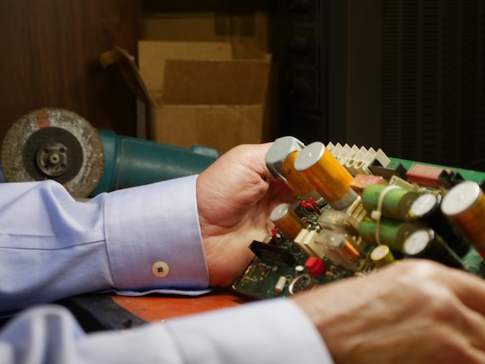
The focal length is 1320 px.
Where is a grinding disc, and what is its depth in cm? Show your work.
Position in the image: (54, 150)
Opposite edges: (4, 139), (104, 162)
Span in pixels = √((104 - 4)² + (162 - 139)²) = 103 px
Physical span ≈ 11.4 cm
Depth = focal length × physical span / span in pixels = 1320 × 11.4 / 103 = 146.1 cm
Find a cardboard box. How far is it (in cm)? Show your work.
Position in the image: (200, 91)
Opposite edges: (101, 59), (264, 108)
Span in pixels = √((264 - 101)² + (108 - 59)²) = 170 px
Physical span ≈ 22.0 cm
Depth = focal length × physical span / span in pixels = 1320 × 22.0 / 170 = 170.8 cm
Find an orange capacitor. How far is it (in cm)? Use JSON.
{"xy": [478, 219], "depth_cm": 95.8}
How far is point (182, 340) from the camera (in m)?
0.866
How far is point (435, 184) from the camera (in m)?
1.053
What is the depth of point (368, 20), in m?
1.513
